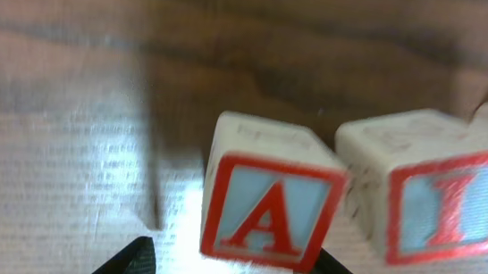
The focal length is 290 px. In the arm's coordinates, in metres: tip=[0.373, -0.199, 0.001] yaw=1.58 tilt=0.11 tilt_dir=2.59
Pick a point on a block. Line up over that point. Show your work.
Block: at (425, 161)
Where the gripper would land: (217, 232)
Offset right in the image ≈ 0.043 m
Offset up in the image ≈ 0.041 m
Image right, in the arm's axes = (cos(yaw), sin(yaw)) = (cos(1.58), sin(1.58)) = (-0.009, 1.000)
Image up, in the arm's axes = (-sin(yaw), cos(yaw)) = (-1.000, -0.009)
Move = offset right × image right + offset up × image up = 0.043 × (-0.009, 1.000) + 0.041 × (-1.000, -0.009) = (-0.041, 0.043) m
New position = tip + move = (0.373, -0.199) + (-0.041, 0.043) = (0.332, -0.156) m
Distance to move = √((-0.041)² + 0.043²) = 0.059 m
Lined up already (within 0.02 m)? 0.059 ≥ 0.02, so no
